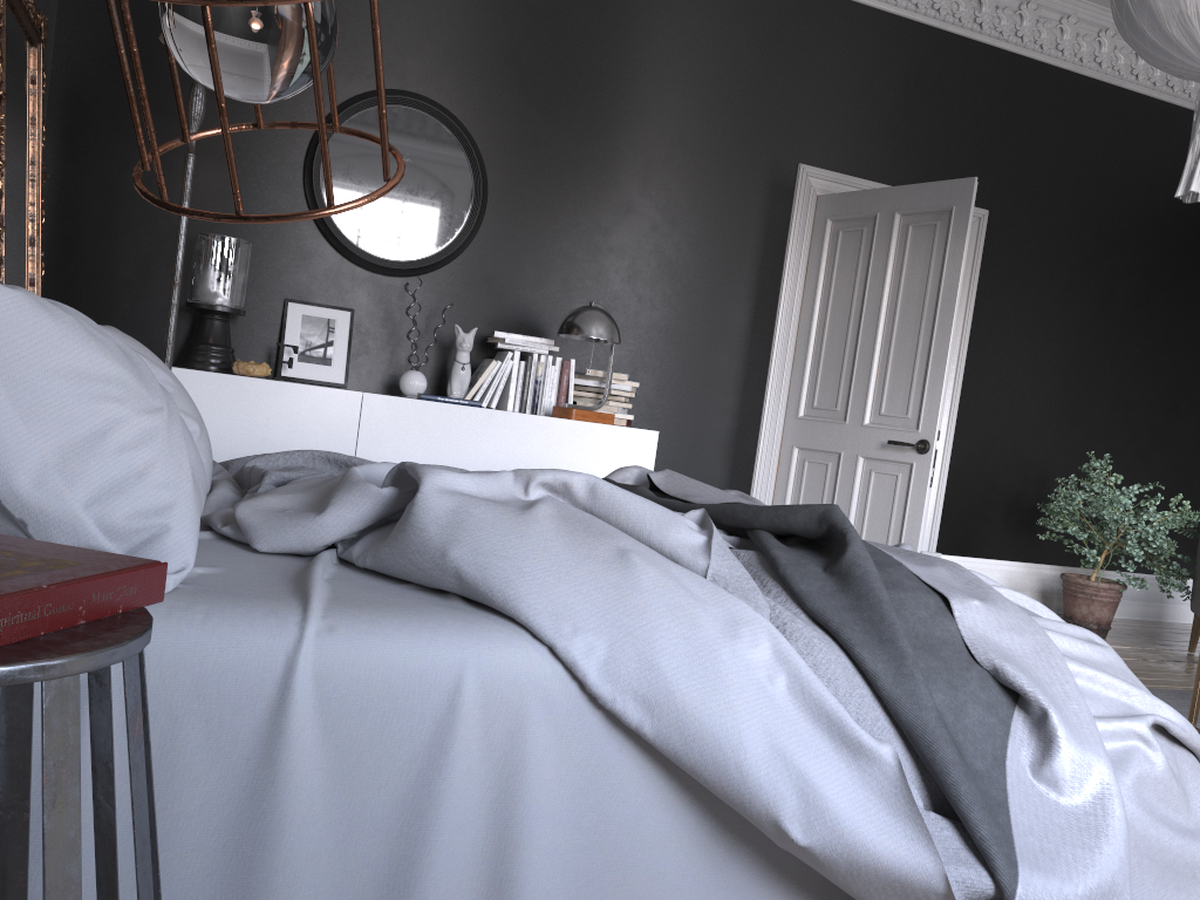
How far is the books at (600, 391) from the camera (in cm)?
551.7
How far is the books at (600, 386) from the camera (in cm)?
552.2
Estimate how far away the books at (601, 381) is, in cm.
553.9
